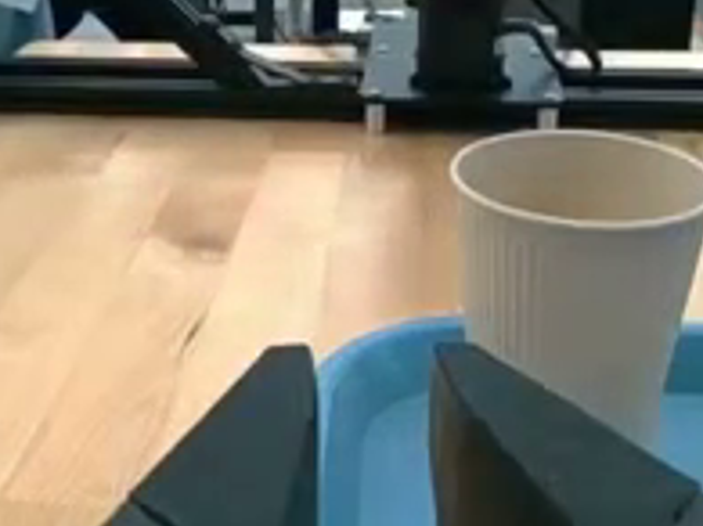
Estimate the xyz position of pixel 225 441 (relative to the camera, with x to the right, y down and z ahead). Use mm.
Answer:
(-9, 12, 82)

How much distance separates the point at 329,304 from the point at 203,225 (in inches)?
4.25

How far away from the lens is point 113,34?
2.755ft

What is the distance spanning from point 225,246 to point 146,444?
0.173 metres

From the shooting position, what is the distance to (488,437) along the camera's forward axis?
88 mm

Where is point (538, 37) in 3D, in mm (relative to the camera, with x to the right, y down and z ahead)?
(127, -154, 796)

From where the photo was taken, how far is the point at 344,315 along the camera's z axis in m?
0.509

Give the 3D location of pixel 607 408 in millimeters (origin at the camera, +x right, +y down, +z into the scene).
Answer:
(77, 44, 362)

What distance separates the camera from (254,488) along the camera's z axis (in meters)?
0.075

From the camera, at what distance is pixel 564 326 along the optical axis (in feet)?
1.133

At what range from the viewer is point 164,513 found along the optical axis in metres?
0.071

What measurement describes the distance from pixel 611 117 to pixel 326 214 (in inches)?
8.92

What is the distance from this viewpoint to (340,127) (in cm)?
74.4

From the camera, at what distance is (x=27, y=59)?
791mm

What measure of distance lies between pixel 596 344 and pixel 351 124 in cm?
41.8

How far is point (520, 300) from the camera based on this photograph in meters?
0.347
